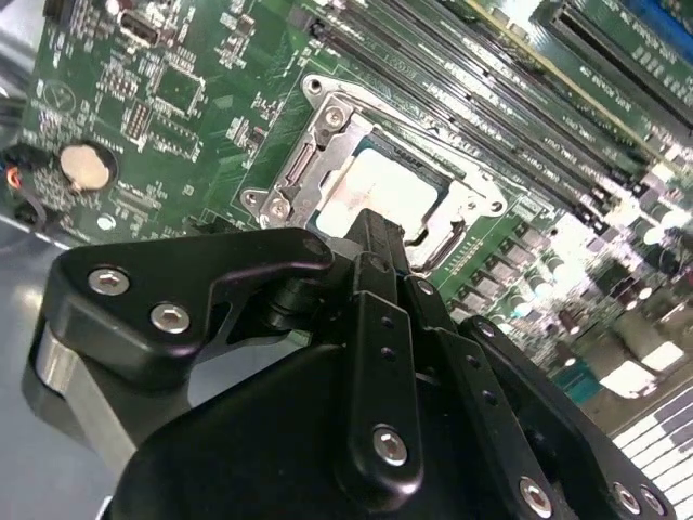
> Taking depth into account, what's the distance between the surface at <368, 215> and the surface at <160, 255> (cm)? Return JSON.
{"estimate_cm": 9.0}
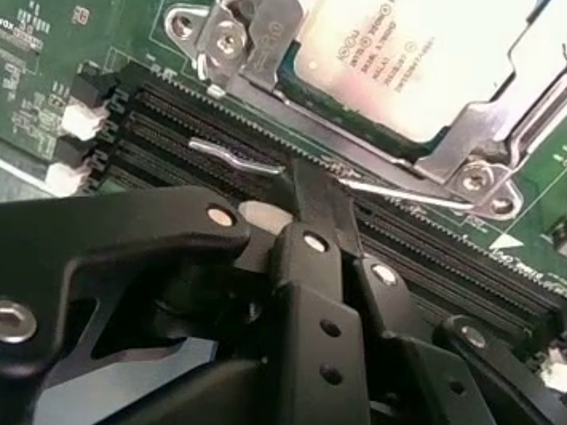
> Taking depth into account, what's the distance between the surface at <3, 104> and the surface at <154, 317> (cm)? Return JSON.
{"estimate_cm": 11.1}
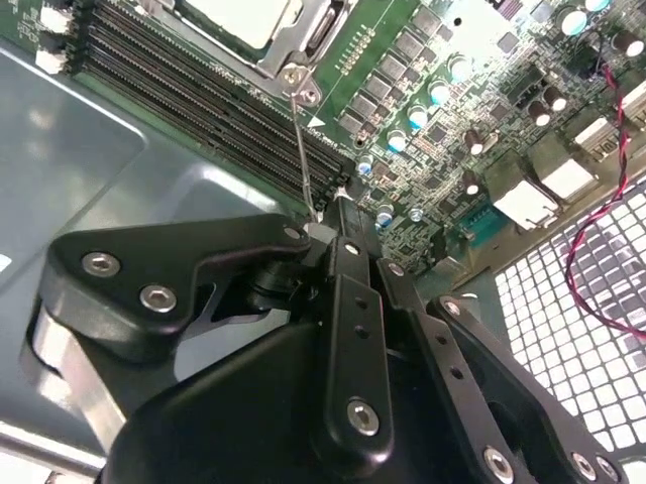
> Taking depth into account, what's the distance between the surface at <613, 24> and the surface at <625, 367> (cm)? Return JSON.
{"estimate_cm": 12.7}
